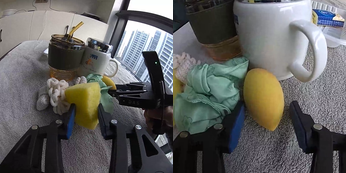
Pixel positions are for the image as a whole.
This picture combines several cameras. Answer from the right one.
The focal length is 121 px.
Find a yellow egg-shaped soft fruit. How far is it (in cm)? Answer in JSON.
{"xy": [263, 98], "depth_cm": 10.1}
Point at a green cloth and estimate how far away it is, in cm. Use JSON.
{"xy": [207, 89], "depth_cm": 9.8}
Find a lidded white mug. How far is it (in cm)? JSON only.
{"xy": [272, 34], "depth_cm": 10.2}
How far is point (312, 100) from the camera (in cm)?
13.2
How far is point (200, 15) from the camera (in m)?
0.118
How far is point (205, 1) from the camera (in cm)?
10.7
